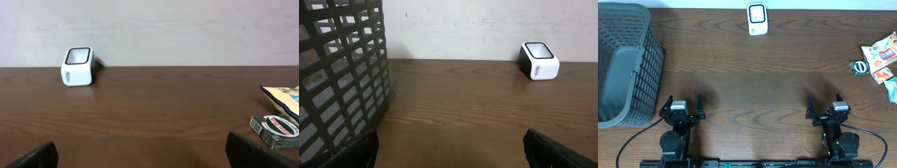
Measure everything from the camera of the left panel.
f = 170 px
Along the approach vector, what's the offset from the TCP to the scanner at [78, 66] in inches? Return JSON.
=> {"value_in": 15.8}
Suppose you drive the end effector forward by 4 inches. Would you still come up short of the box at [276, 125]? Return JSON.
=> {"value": true}
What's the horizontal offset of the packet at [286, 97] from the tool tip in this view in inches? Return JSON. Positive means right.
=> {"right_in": 11.9}
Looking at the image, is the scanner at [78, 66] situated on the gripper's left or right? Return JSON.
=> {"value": "left"}
